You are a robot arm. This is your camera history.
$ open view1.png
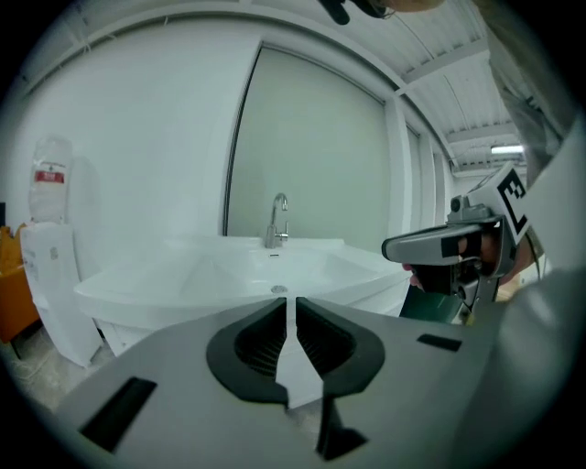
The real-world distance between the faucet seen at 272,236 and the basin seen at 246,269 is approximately 7.5in.
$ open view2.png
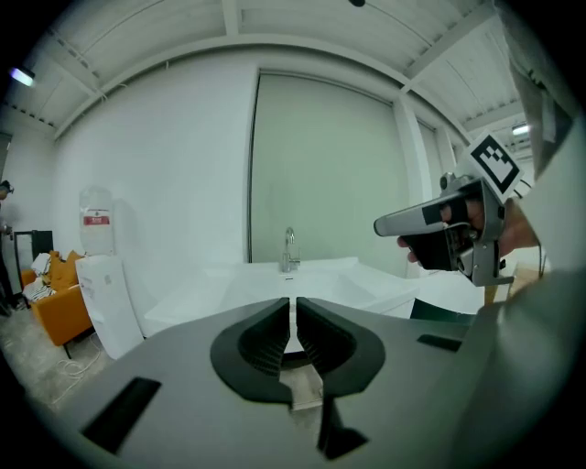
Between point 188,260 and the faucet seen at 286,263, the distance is 24.1in.
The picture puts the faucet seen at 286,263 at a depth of 30.2in.
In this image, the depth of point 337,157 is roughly 40.5in.
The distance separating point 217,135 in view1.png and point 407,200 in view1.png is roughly 70.0in.
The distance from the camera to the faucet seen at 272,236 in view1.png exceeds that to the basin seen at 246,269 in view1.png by 3.5in.
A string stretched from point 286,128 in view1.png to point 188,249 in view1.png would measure 37.2in.
